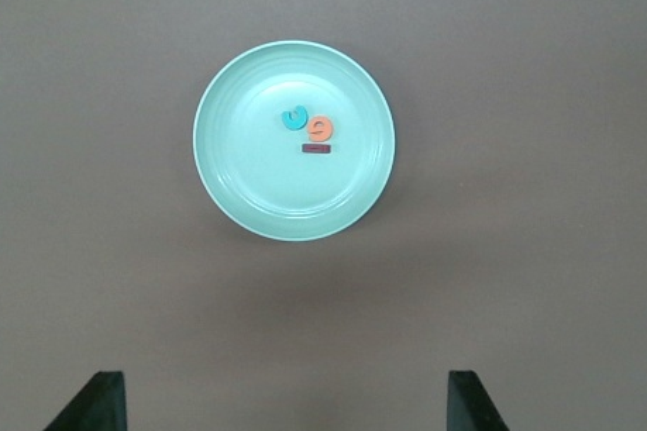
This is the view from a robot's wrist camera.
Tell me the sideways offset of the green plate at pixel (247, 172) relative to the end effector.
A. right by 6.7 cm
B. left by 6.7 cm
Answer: B
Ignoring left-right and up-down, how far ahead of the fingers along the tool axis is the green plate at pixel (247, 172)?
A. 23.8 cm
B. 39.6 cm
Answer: B
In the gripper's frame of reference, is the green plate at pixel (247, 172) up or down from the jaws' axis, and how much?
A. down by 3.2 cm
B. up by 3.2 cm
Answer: B
